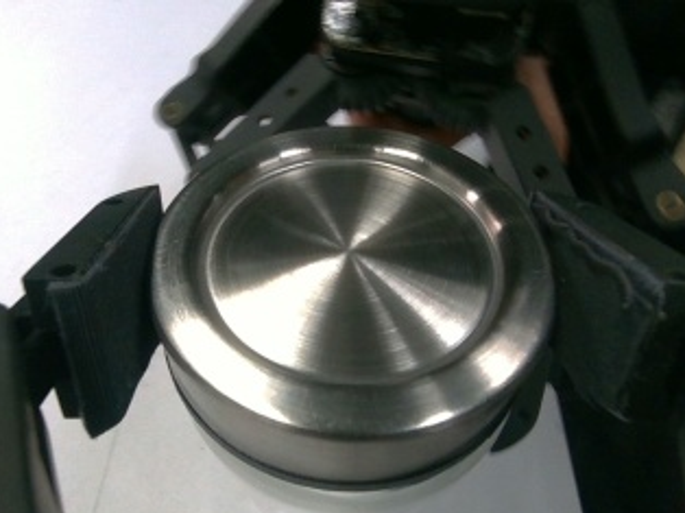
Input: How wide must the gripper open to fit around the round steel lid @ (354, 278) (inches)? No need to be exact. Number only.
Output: 3
